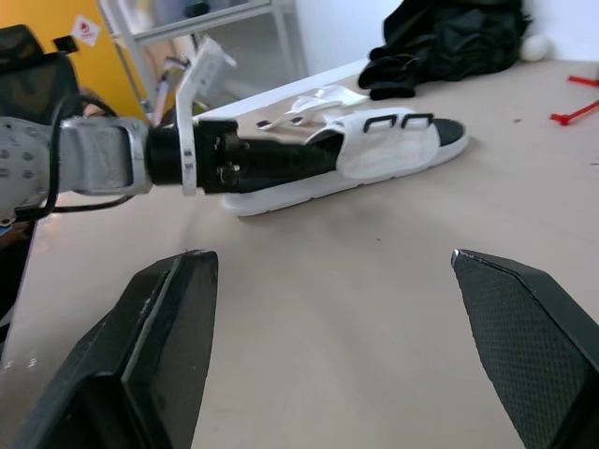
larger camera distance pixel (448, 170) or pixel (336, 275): pixel (448, 170)
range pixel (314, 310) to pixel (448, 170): 0.202 meters
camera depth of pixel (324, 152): 0.328 meters
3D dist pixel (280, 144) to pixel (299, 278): 0.113 meters
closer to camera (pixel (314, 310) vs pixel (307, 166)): pixel (314, 310)
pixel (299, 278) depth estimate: 0.265 meters
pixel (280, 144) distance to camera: 0.304 meters
